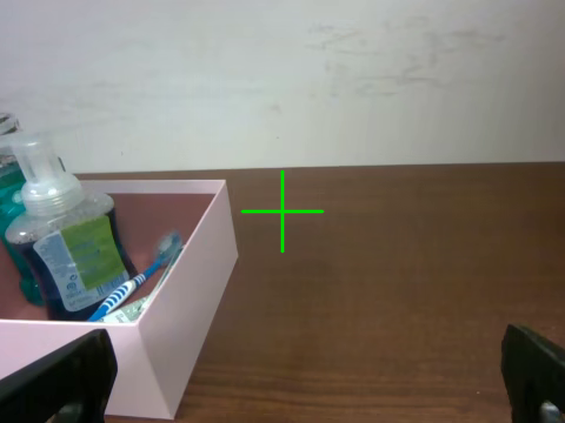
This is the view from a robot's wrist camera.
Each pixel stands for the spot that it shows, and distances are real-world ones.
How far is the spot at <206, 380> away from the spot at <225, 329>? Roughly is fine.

Around 0.05 m, point to point.

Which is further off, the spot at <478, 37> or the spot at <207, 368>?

It's the spot at <478, 37>.

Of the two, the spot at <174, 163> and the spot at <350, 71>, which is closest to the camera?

The spot at <350, 71>, by the look of it.

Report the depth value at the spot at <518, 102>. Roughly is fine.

Roughly 0.54 m.

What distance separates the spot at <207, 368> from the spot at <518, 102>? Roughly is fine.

The distance is about 0.54 m.

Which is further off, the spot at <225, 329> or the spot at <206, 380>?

That would be the spot at <225, 329>.

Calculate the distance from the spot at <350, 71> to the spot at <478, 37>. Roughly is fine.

About 0.18 m.

